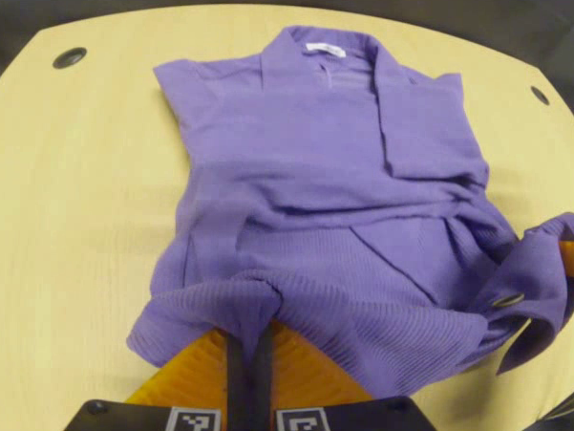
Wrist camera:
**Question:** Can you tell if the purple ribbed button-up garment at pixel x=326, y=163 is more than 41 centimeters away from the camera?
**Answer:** Nope

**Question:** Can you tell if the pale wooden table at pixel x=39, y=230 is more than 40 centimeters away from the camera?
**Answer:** Nope

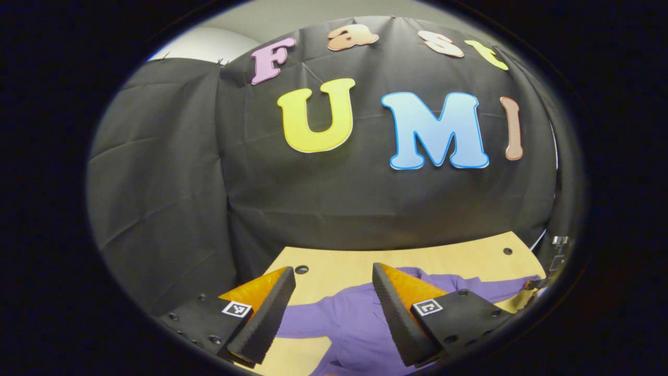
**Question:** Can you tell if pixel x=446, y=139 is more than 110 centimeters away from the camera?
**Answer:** Nope

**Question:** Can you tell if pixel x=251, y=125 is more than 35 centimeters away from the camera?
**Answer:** Yep

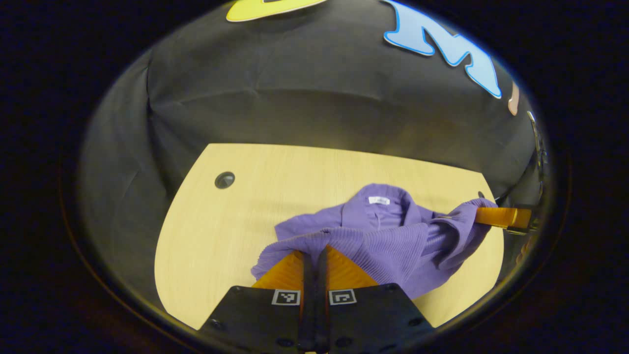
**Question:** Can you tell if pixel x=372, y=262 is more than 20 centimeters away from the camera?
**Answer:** Nope

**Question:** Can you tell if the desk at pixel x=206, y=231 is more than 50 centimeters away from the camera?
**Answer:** Nope

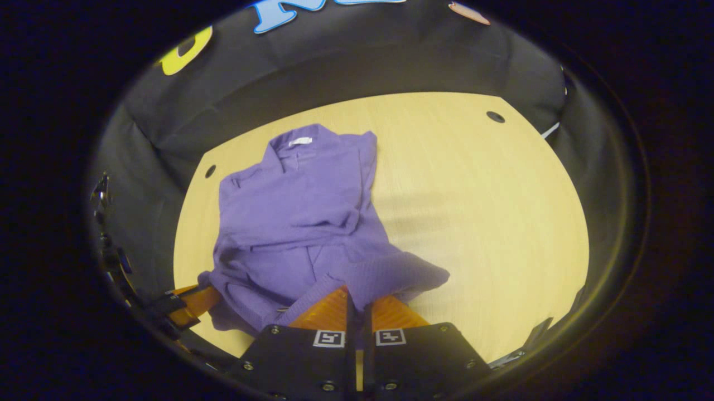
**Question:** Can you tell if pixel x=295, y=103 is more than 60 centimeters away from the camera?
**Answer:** Nope

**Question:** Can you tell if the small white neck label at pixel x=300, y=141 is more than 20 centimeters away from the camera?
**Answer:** Yep

